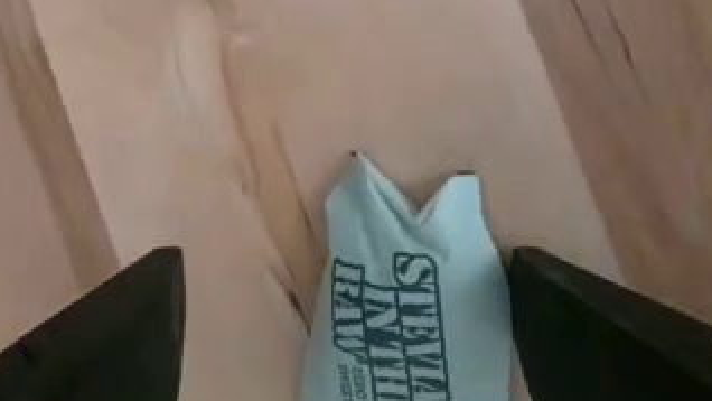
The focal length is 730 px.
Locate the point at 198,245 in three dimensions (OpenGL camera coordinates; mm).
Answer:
(-27, -7, -120)

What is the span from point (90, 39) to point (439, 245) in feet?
0.223

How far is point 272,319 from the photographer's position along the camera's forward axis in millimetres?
118

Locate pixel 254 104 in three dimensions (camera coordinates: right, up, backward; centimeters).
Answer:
(-1.6, 1.5, -11.1)

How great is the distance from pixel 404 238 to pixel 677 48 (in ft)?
0.141

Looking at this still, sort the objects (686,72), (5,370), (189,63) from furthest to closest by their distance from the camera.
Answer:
(189,63) → (686,72) → (5,370)

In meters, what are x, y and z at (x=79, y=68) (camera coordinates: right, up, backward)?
(-0.048, 0.023, -0.121)

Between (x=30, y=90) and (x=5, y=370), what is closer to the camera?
(x=5, y=370)

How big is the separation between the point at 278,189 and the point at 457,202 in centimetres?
2.8

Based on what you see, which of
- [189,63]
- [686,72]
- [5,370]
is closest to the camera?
[5,370]

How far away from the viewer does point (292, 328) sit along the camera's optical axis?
0.385 ft

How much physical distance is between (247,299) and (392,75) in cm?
4.4

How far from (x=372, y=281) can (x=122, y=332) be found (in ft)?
0.139

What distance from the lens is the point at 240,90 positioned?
112 mm

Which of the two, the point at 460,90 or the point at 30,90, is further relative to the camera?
the point at 30,90

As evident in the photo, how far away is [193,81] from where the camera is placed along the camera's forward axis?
0.374 ft

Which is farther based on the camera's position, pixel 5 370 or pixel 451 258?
pixel 451 258

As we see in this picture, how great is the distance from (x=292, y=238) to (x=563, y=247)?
4.0cm

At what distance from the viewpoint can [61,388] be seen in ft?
0.211

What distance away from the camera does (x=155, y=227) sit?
12.3 centimetres

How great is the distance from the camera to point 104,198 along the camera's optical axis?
0.125 meters

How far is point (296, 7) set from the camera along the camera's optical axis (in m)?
0.105

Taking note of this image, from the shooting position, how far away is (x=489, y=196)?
10.2 cm
